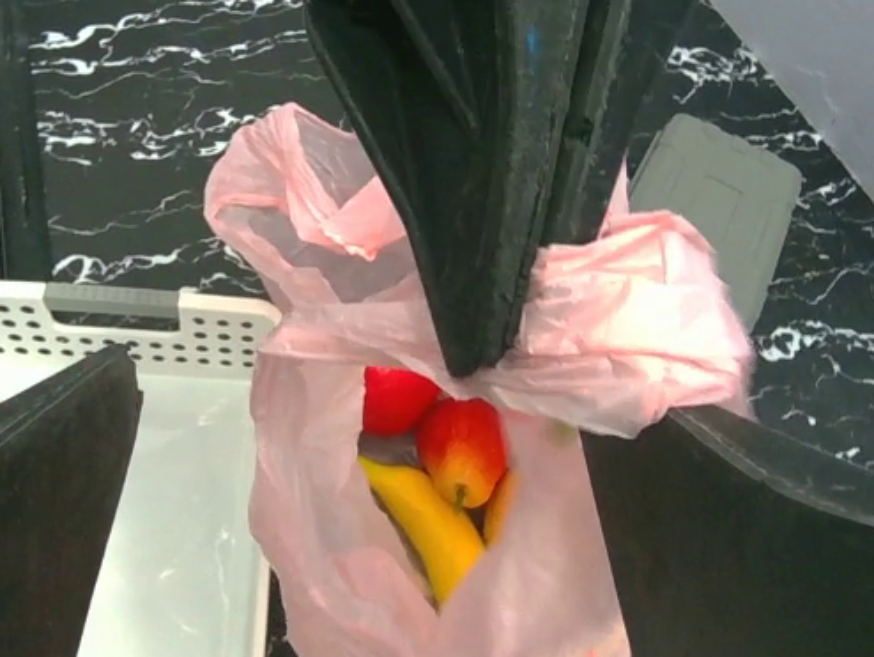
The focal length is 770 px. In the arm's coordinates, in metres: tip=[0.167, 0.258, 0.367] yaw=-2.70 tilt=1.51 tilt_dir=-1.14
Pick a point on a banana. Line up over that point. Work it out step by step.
Banana: pixel (439, 526)
Spot straight below the gripper: (325, 351)
Gap right in the image ≈ 0.088 m
Gap up in the image ≈ 0.061 m (measured parallel to the ground, though from here the point appears below the landing spot)
Image right, in the arm's axes = (cos(yaw), sin(yaw)) = (cos(-2.70), sin(-2.70)) = (-0.904, -0.427)
Image up, in the arm's axes = (-sin(yaw), cos(yaw)) = (0.427, -0.904)
Move = gap right × image right + gap up × image up = 0.088 × (-0.904, -0.427) + 0.061 × (0.427, -0.904) = (-0.054, -0.093) m
Goal = tip + move = (0.167, 0.258) + (-0.054, -0.093) = (0.113, 0.165) m
Length of the move = √((-0.054)² + (-0.093)²) = 0.108 m
Lined up before moving (within 0.02 m)? 0.108 ≥ 0.02, so no
